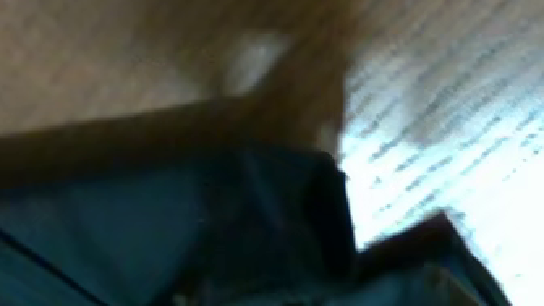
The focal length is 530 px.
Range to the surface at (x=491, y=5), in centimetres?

9.9 cm

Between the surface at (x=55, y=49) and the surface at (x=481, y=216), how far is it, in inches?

4.1 in

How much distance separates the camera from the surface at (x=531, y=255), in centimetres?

12.5 cm

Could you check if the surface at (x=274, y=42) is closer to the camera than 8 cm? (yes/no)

no

